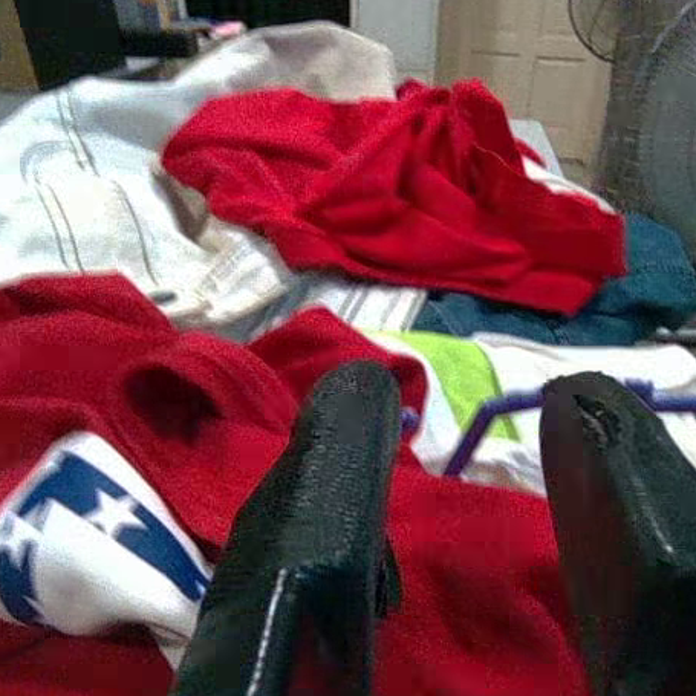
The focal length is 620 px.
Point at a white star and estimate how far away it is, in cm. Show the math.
Pixel: (113, 514)
Edges: (98, 504), (141, 527)
Span in the image = sqrt((141 - 98)**2 + (527 - 504)**2) = 49 px
Real span ~ 1.2 cm
Distance = focal length * real span / span in the image = 620 * 1.2 / 49 = 15.2 cm
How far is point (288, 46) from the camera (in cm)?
46.2
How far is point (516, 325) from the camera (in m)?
0.329
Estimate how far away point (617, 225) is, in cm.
33.6
